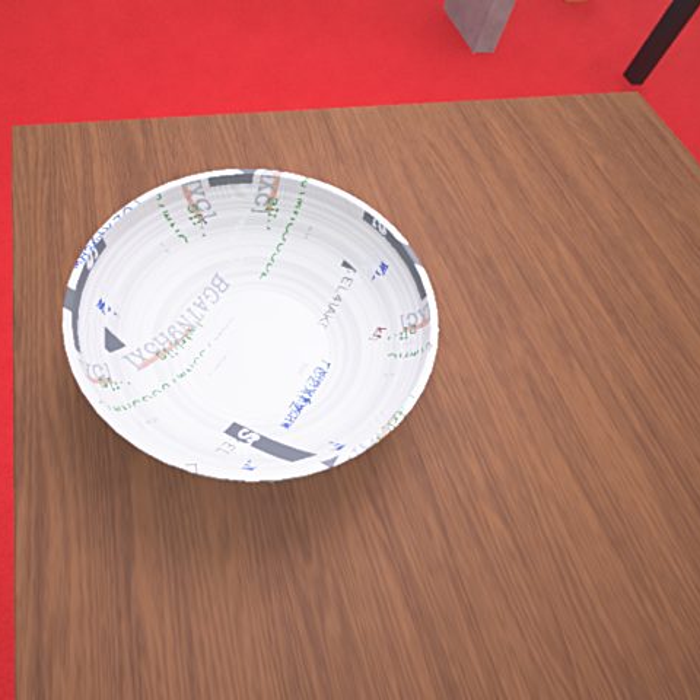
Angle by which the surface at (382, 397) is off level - 50 deg
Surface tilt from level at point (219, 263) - 36 deg
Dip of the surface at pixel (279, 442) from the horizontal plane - 39 deg
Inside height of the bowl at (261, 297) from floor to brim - 2.8 inches
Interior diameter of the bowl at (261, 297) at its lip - 9.4 inches
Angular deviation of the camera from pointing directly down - 31 deg
